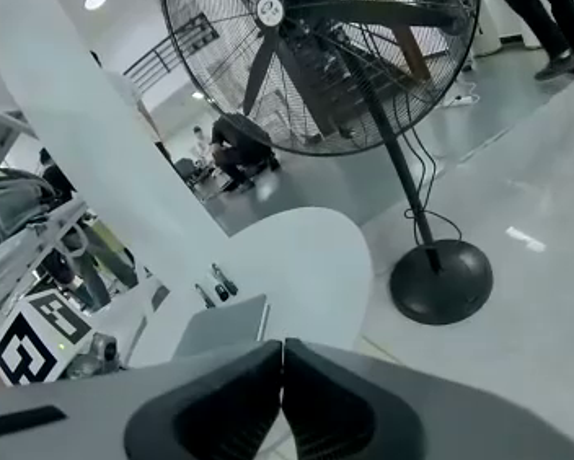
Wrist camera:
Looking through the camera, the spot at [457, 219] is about 106 centimeters away.
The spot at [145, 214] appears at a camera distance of 71 centimeters.
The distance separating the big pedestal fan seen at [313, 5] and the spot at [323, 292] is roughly 54 centimeters.
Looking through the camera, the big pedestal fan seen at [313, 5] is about 39 centimeters away.
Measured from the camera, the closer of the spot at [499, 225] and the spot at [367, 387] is the spot at [367, 387].
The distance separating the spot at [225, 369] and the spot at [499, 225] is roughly 128 centimeters.
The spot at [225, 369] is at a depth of 8 centimeters.
